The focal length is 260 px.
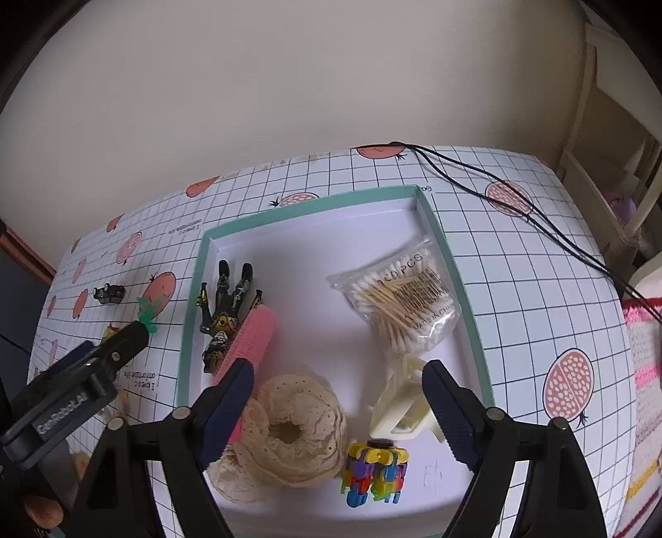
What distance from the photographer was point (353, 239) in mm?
238

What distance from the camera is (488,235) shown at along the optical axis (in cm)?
21.7

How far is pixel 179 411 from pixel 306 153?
0.41 metres

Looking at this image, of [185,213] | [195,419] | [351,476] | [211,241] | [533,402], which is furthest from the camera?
[185,213]

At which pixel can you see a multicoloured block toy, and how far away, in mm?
[375, 472], 121 mm

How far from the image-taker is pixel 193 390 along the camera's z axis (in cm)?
18.5

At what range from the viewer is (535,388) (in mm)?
146

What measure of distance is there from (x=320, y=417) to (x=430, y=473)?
0.09m

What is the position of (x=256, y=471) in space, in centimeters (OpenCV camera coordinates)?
(-4.8, 10.8, 12.1)

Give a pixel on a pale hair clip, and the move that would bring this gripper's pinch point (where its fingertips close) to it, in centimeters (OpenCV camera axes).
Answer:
(404, 404), offset (3.6, 2.5, -0.3)

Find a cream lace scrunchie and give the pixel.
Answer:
[290,431]

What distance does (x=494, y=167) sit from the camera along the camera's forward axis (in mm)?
260

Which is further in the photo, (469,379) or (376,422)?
(469,379)

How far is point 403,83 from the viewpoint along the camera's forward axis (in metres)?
0.26

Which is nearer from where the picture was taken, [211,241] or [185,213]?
[211,241]

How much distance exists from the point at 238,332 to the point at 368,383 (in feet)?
0.34

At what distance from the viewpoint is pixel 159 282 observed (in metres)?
0.27

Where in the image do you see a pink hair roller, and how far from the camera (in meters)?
[253,335], 0.178 meters

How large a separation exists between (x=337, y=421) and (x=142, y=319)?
9.70 inches

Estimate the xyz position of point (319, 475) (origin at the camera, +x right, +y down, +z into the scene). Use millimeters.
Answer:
(-10, 116, 131)

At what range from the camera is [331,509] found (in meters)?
0.13
